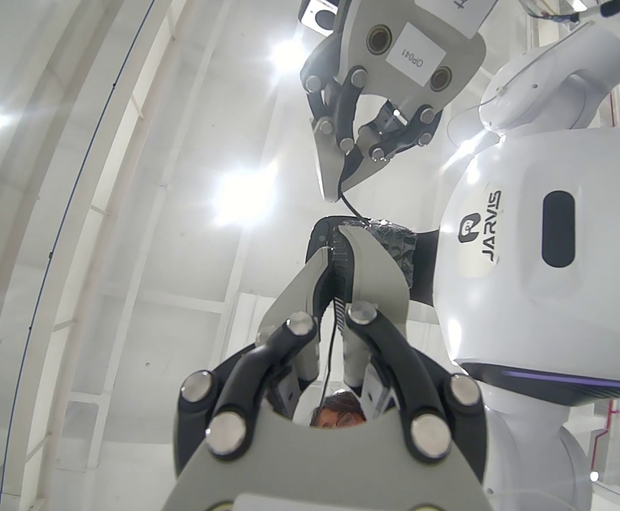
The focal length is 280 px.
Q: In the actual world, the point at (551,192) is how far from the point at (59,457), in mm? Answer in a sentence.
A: That's roughly 7629 mm.
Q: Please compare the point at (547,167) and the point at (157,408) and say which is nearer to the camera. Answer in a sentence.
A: That's the point at (547,167).
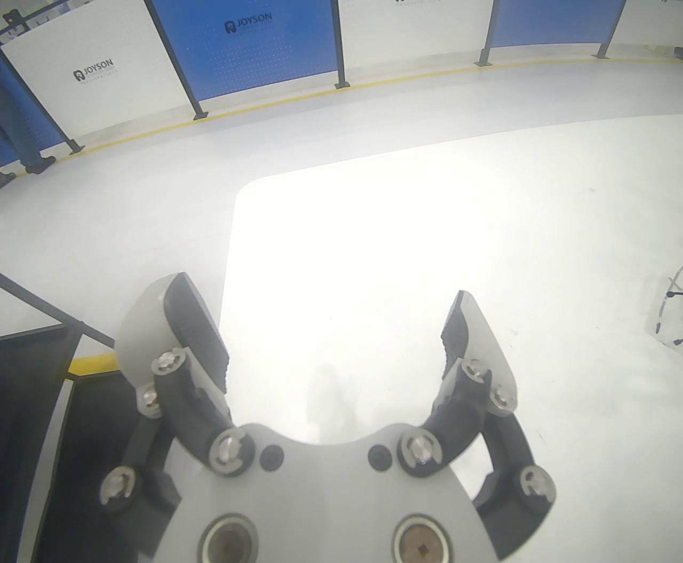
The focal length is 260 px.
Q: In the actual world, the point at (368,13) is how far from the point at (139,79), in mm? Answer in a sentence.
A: That's roughly 2173 mm.
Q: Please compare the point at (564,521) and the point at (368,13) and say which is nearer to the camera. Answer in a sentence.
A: That's the point at (564,521).
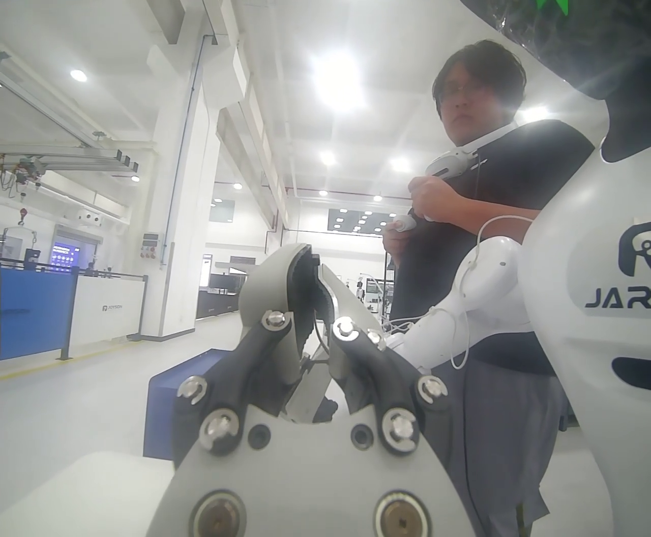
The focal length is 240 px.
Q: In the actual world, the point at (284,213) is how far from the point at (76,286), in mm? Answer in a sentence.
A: That's roughly 6704 mm.
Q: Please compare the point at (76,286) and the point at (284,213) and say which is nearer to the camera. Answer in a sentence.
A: That's the point at (76,286).
